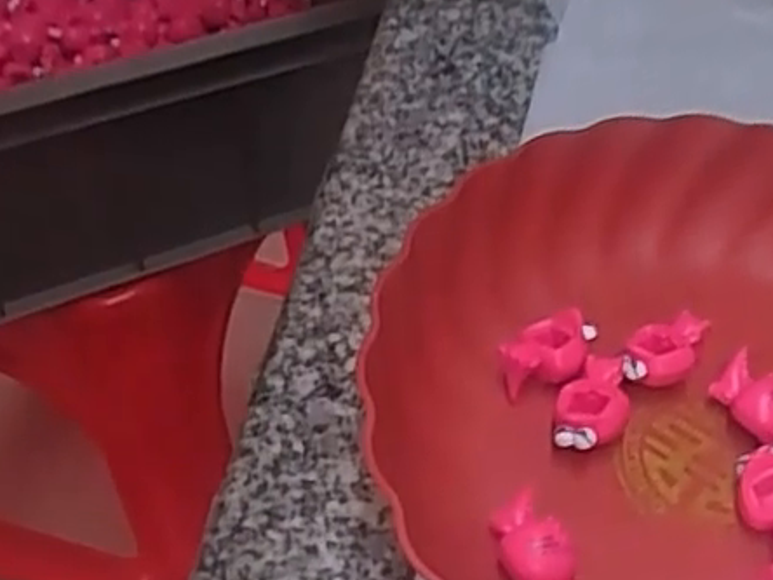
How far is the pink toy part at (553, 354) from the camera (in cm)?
38.4
